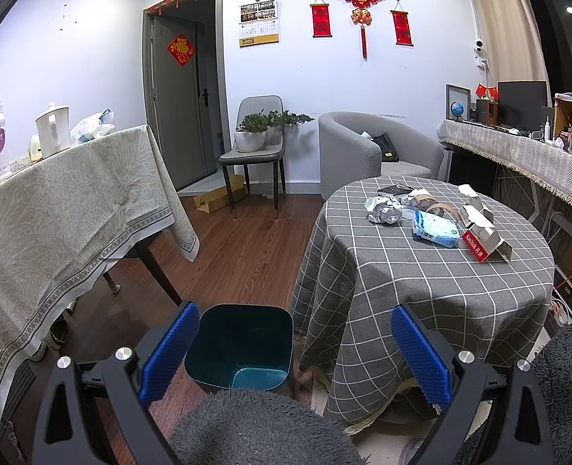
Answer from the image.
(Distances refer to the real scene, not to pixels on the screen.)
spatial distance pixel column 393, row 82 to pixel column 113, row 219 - 1.9 m
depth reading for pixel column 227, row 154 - 1.6 m
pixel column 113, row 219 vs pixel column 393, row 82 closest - pixel column 113, row 219
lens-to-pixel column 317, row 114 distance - 1.7 m
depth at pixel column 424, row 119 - 1.5 m
